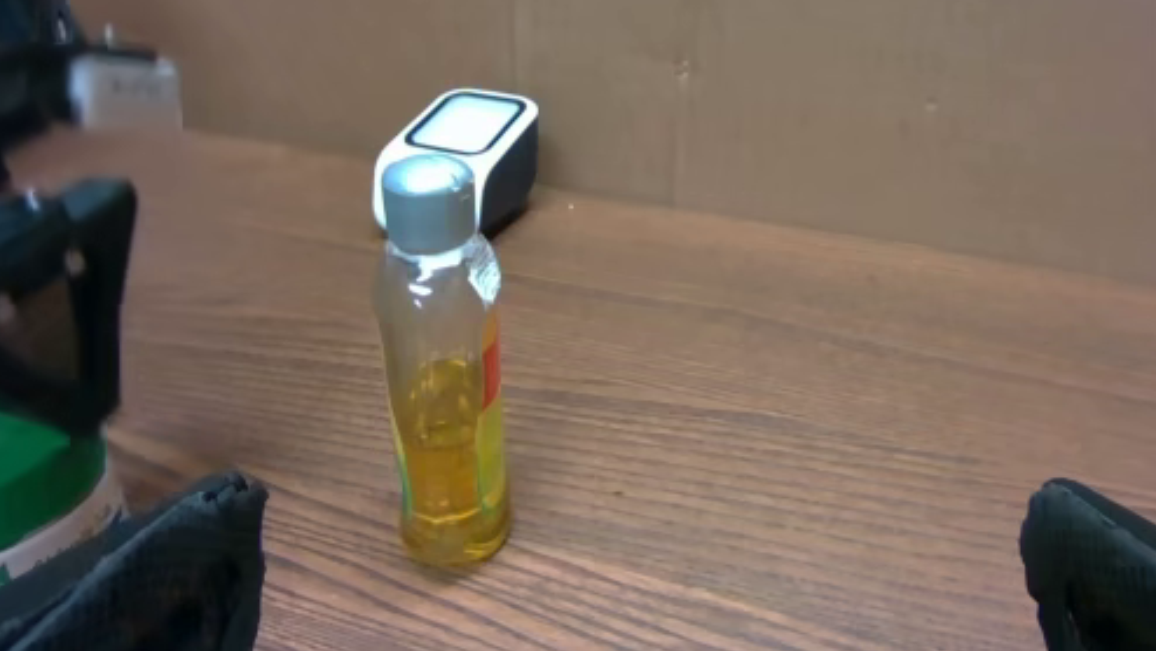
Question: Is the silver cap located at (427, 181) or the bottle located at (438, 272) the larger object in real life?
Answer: The bottle.

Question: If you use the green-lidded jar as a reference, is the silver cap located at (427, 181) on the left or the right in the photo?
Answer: Right.

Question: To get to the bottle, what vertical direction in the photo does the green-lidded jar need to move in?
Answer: Up.

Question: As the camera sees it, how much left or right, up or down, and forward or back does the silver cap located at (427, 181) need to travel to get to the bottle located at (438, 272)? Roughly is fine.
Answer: Right 0 centimetres, down 3 centimetres and forward 1 centimetre.

